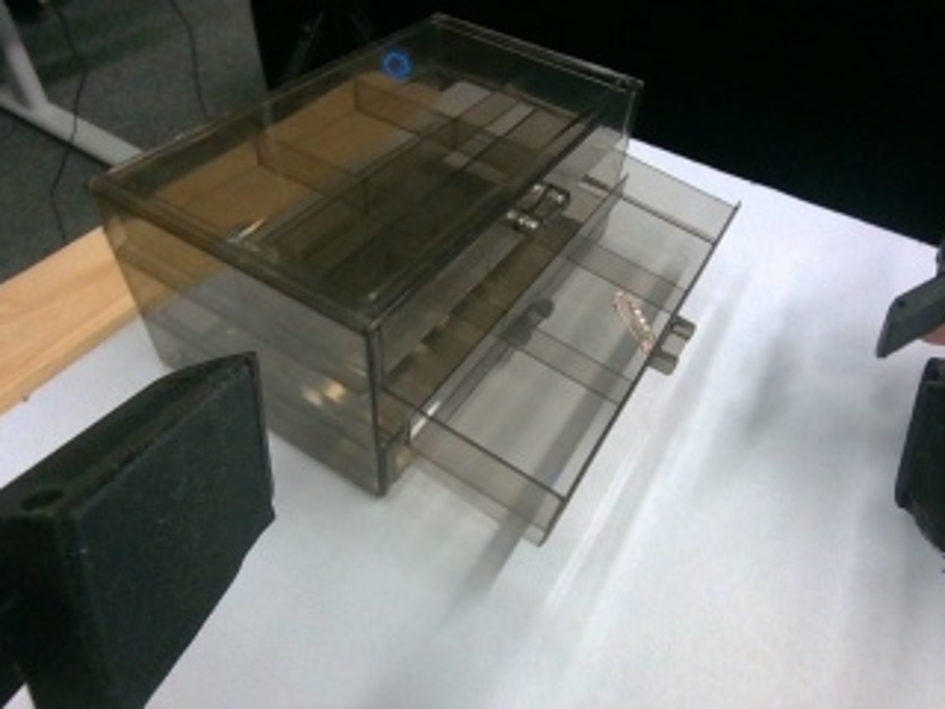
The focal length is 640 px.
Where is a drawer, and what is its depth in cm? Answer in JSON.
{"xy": [482, 261], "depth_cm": 26.9}
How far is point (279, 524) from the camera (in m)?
0.267
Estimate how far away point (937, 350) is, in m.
0.393
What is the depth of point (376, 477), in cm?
26.7
